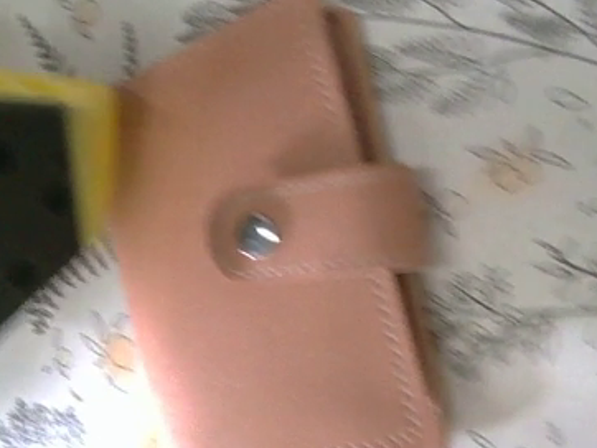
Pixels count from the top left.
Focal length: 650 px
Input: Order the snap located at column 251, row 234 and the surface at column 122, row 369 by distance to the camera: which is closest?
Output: The snap located at column 251, row 234.
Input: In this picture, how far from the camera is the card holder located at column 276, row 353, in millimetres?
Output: About 144 mm.
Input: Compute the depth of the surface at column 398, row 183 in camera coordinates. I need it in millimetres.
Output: About 134 mm.
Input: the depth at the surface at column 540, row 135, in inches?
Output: About 5.3 in.
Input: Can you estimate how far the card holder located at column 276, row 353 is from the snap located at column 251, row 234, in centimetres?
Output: About 2.7 cm.
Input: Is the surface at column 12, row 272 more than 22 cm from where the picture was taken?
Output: Nope.
